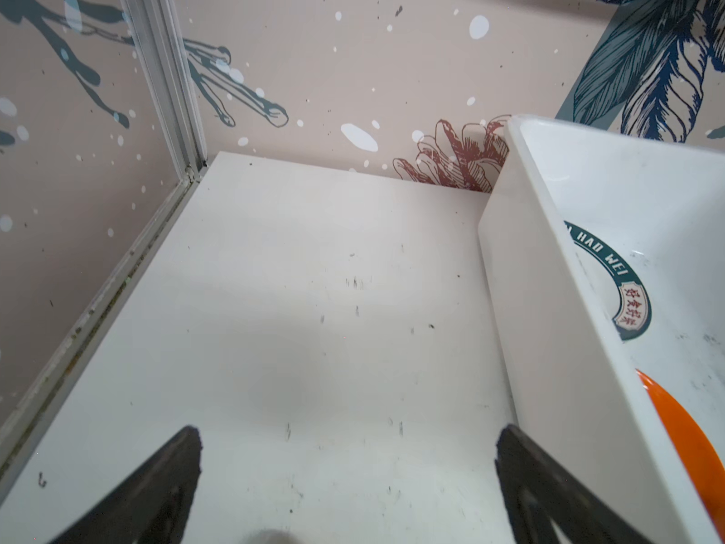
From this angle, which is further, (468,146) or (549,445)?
(468,146)

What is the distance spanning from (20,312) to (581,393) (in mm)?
457

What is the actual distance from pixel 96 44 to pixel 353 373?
41.9 cm

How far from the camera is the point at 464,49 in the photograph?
39.8 cm

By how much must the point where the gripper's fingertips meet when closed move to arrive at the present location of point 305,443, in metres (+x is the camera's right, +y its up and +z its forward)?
(-0.042, -0.085, 0.162)

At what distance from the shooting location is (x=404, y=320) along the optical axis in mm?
345

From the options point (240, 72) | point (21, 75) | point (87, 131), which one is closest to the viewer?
point (21, 75)

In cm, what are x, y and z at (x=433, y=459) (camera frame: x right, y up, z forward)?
(6.0, -14.8, 26.6)

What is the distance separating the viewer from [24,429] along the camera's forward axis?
26.8 centimetres

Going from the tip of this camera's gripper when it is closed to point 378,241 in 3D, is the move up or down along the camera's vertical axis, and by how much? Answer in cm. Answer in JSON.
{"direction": "up", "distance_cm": 8.7}

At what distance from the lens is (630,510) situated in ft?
0.52

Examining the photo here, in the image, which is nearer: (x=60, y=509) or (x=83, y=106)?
(x=60, y=509)

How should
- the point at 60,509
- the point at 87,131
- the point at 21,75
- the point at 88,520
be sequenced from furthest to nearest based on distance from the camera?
the point at 87,131
the point at 21,75
the point at 60,509
the point at 88,520

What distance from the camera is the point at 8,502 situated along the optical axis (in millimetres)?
203

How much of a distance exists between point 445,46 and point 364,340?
0.36 metres

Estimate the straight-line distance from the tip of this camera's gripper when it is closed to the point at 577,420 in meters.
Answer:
0.18

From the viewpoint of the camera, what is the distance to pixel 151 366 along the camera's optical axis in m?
0.27

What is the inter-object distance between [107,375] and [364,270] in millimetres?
271

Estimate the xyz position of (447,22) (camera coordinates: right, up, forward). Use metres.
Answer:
(0.105, 0.289, 0.378)

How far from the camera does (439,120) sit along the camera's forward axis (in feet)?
1.51

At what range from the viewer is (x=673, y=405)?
29.7cm

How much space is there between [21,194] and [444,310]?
424mm

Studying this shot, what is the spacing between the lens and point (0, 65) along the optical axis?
223mm

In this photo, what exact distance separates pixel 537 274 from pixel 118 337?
0.38 meters

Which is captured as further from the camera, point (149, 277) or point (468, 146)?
point (468, 146)

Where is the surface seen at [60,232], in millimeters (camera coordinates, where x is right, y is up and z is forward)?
(-308, 38, 294)

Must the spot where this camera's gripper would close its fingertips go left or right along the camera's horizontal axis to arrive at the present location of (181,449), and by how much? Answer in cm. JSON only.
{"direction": "left", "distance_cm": 4.4}
